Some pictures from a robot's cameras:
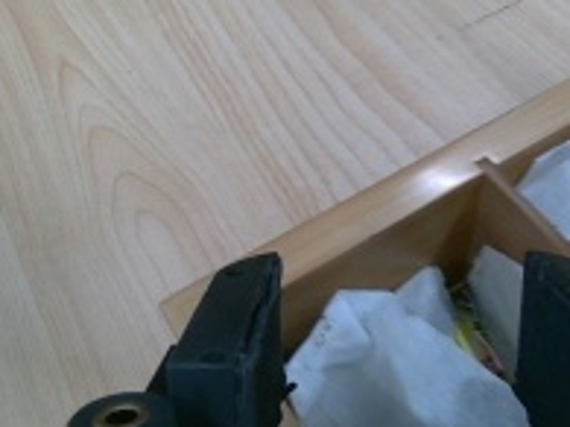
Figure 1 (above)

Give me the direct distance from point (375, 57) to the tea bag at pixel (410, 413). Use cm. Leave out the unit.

18.6

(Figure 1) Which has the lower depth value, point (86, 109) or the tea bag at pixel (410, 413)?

tea bag at pixel (410, 413)

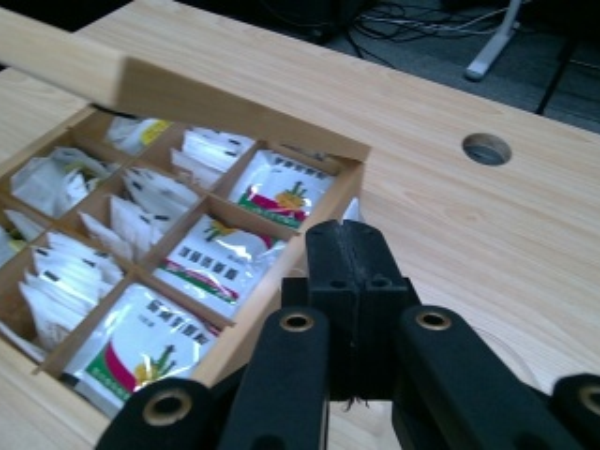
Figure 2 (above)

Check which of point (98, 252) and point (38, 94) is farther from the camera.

point (38, 94)

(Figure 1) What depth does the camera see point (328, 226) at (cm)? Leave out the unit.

14.1

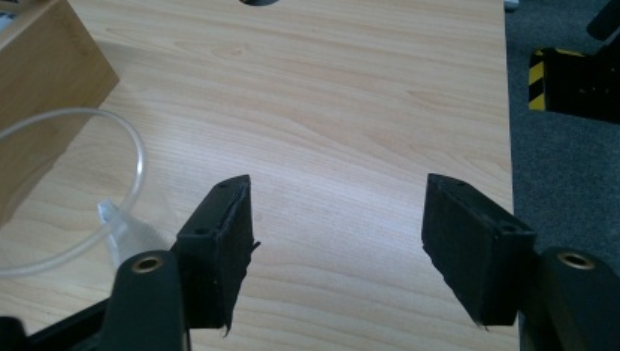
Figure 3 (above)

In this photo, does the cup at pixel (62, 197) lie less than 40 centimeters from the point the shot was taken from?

Yes.

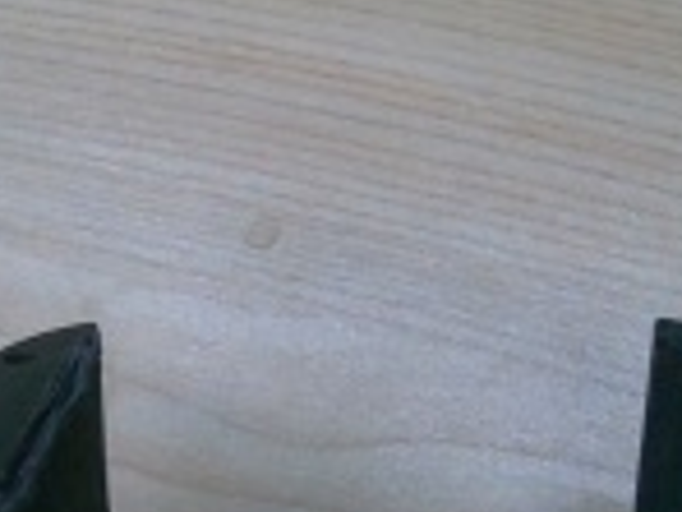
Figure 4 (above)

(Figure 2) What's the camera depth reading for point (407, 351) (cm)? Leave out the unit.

6.9

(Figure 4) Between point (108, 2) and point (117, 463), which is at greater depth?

point (108, 2)

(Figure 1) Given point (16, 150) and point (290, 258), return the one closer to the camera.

point (290, 258)

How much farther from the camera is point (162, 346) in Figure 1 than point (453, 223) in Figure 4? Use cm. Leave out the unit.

7.4

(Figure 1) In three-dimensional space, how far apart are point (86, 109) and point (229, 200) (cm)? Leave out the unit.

8.3

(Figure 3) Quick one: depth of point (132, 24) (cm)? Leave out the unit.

31.9

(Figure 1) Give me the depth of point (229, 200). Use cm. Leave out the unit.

24.4

